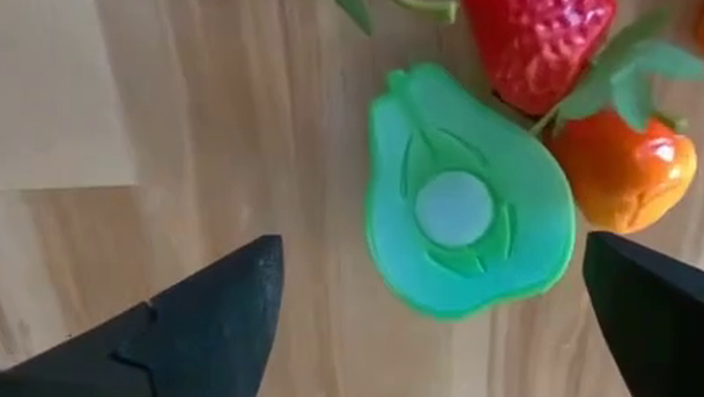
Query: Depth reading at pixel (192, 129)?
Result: ~14.0 cm
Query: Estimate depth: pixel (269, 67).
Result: ~13.2 cm
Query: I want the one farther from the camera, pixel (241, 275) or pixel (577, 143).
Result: Pixel (577, 143)
